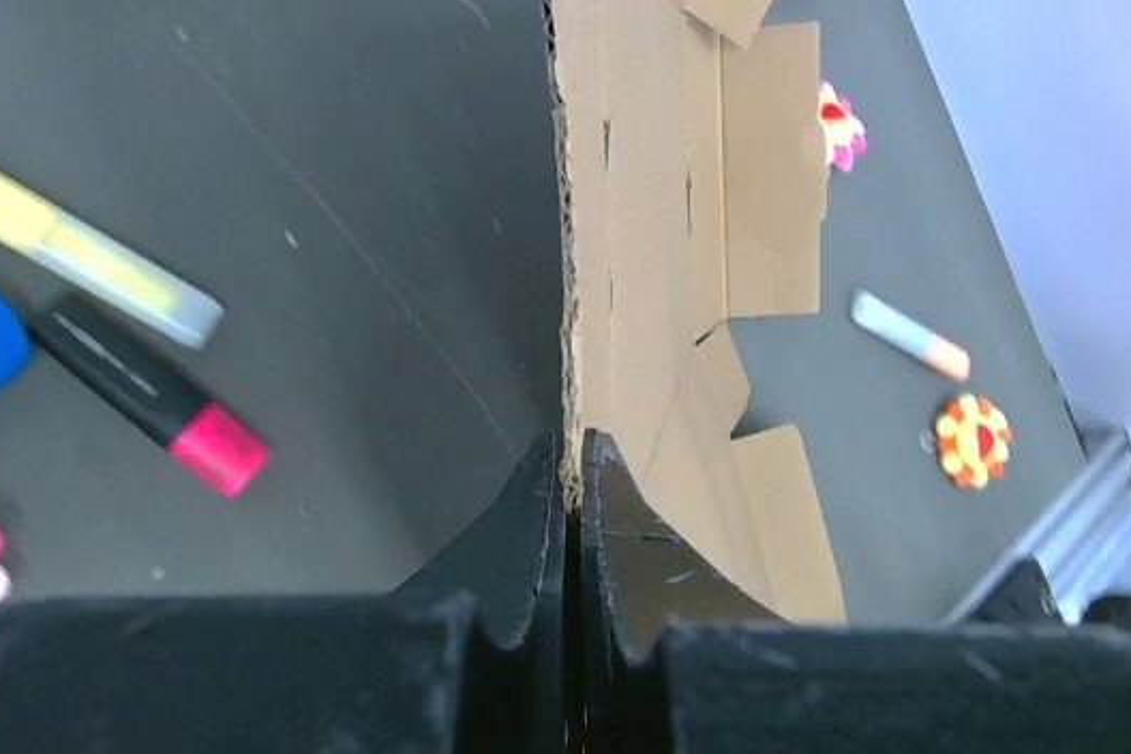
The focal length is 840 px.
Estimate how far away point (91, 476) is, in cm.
33.9
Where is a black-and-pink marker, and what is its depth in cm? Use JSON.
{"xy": [138, 380], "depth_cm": 34.2}
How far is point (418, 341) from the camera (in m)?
0.426
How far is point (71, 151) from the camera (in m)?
0.356
